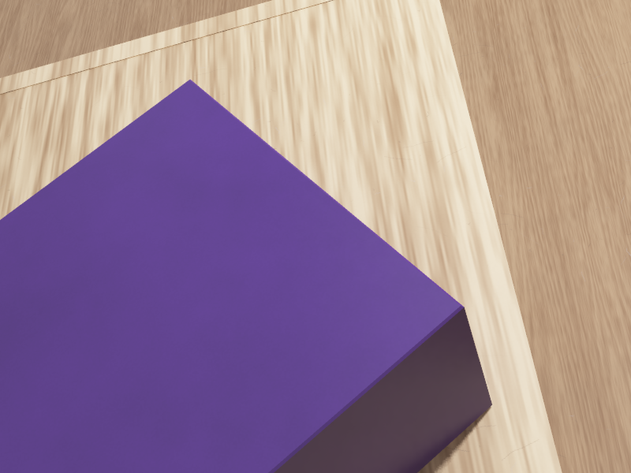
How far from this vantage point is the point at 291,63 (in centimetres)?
49.8

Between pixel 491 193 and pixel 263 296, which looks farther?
pixel 491 193

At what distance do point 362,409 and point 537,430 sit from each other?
0.083 meters

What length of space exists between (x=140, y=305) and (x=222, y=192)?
5.4cm

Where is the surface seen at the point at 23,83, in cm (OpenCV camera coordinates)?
(-17.5, -9.2, 55.4)

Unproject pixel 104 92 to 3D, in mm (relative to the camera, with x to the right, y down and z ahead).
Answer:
(-120, -82, 528)

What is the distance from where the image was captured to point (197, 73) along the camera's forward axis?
1.688ft

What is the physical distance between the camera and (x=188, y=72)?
51.7 centimetres

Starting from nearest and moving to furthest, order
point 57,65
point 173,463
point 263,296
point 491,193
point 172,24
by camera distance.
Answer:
point 173,463 → point 263,296 → point 57,65 → point 491,193 → point 172,24

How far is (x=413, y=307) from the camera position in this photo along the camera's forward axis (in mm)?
299

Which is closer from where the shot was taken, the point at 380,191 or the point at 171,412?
the point at 171,412

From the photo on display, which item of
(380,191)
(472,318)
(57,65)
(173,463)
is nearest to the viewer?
(173,463)

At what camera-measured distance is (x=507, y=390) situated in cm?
35.1

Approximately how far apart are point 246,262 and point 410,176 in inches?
4.92

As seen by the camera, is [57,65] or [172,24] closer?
[57,65]

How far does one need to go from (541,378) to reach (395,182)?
0.339 meters

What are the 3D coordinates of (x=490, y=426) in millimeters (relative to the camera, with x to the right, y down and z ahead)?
(65, 71, 344)

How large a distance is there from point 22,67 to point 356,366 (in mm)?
963

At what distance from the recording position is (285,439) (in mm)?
284

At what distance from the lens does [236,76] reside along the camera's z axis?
19.83 inches

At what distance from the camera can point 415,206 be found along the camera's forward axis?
41.6 cm

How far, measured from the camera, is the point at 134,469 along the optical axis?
0.292m

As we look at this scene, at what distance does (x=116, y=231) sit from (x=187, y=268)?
3.9 centimetres
